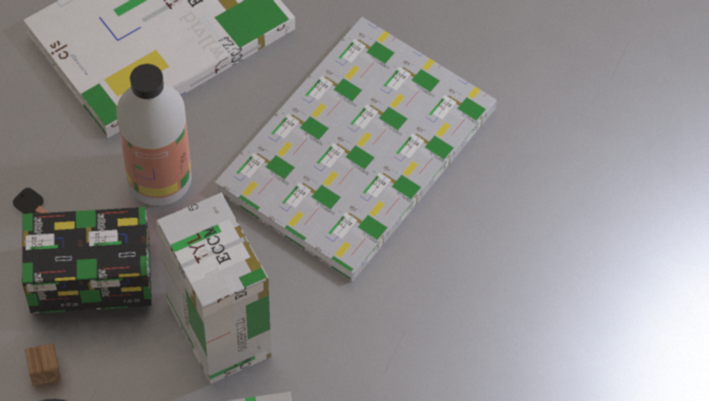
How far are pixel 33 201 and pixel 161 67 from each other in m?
0.19

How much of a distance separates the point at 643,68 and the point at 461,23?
19.0 cm

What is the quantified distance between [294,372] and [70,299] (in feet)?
0.72

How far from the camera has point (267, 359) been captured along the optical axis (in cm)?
189.8

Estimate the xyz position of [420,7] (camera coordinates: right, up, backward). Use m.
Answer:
(0.067, 0.198, -2.095)

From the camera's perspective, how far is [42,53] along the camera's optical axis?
81.06 inches

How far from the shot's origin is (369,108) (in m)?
2.01

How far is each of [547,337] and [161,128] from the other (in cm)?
40.9

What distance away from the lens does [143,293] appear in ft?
6.23

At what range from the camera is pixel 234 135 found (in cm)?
201.6

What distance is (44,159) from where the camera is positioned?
6.556 ft

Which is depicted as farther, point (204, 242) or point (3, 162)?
point (3, 162)

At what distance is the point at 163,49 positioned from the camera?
203.8 centimetres

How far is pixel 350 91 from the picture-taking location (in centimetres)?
202.2

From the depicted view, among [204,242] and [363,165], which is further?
[363,165]

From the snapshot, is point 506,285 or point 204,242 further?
point 506,285

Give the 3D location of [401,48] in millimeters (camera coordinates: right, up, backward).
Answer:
(47, 153, -2048)

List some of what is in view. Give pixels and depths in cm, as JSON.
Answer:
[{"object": "box", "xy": [86, 260], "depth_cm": 187.3}]
